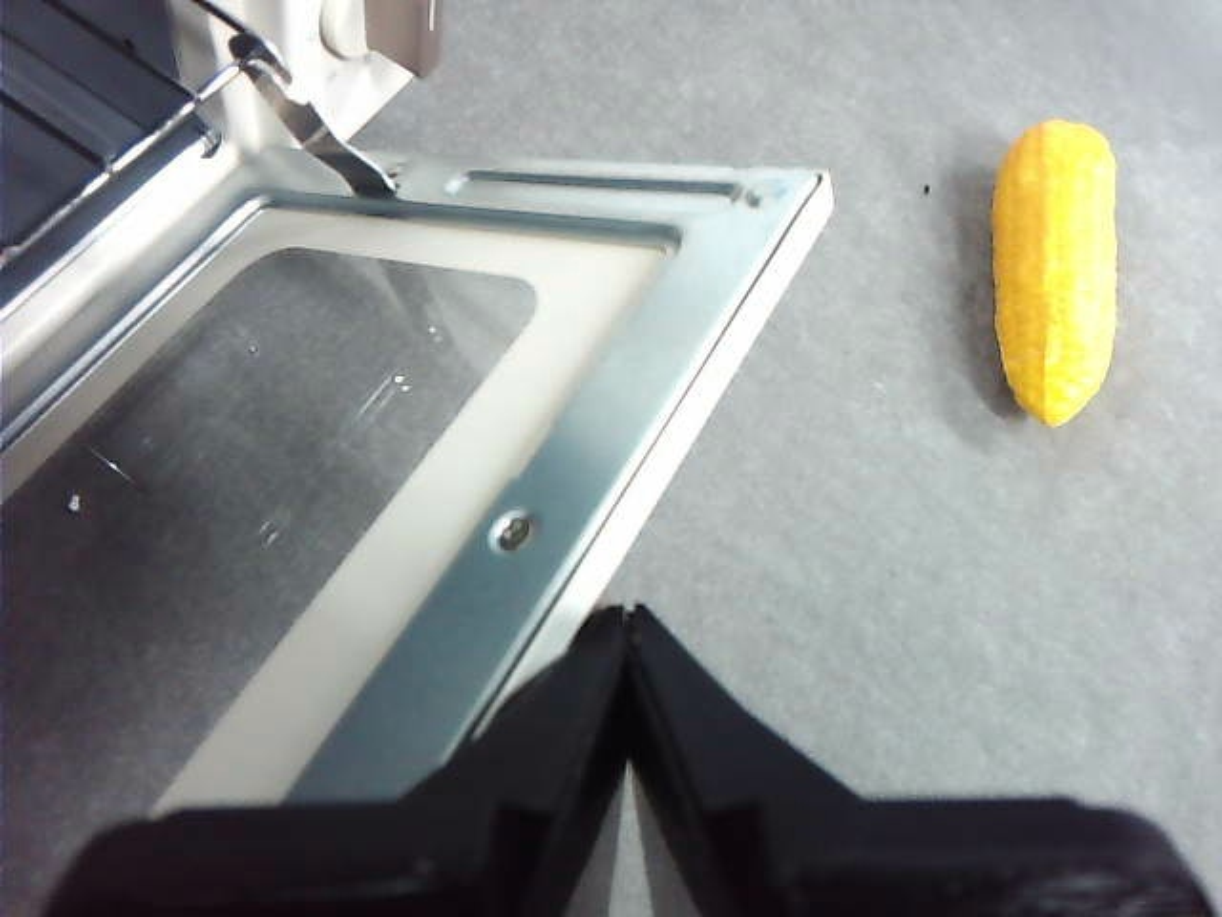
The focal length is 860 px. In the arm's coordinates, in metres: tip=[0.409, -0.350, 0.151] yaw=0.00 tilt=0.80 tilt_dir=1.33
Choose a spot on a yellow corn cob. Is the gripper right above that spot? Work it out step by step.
Yellow corn cob: pixel (1053, 266)
Where the gripper would land: (516, 756)
Offset right in the picture ≈ 0.190 m
Offset up in the picture ≈ 0.175 m
Picture right, in the arm's axes = (cos(yaw), sin(yaw)) = (cos(0.00), sin(0.00)) = (1.000, 0.000)
Picture up, in the arm's axes = (-sin(yaw), cos(yaw)) = (0.000, 1.000)
Move = offset right * picture right + offset up * picture up = 0.190 * (1.000, 0.000) + 0.175 * (0.000, 1.000) = (0.190, 0.175) m
Goal = tip + move = (0.409, -0.350) + (0.190, 0.175) = (0.599, -0.175) m
Distance to move = sqrt(0.190^2 + 0.175^2) = 0.258 m
Lined up (within 0.02 m)? 0.258 >= 0.02, so no
